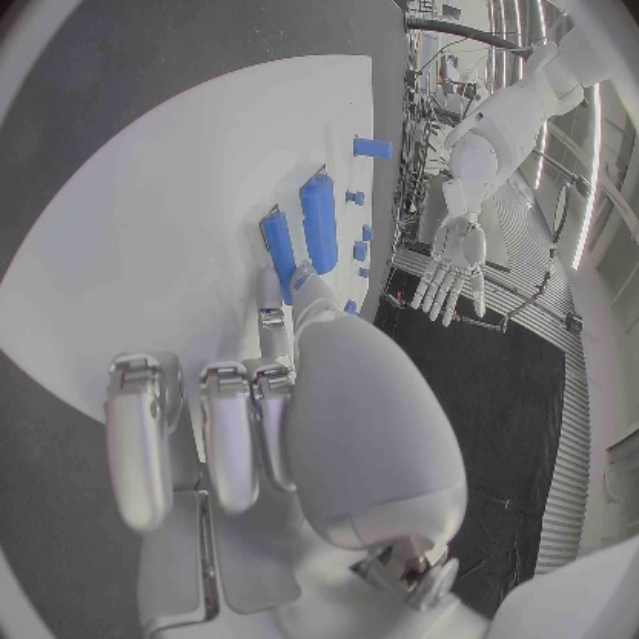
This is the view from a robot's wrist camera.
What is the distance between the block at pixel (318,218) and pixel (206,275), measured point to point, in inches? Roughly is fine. 3in
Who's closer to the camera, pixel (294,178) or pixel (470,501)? pixel (294,178)
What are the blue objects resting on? The blue objects are on the white table surface.
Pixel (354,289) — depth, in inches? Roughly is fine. 14in
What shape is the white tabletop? The white tabletop has a curved, rounded edge on one side and a straight edge on the other, a bit like a fan.
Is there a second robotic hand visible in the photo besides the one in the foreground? Yes, another robotic hand with spread fingers is visible toward the upper right.
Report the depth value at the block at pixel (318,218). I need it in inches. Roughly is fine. 5in
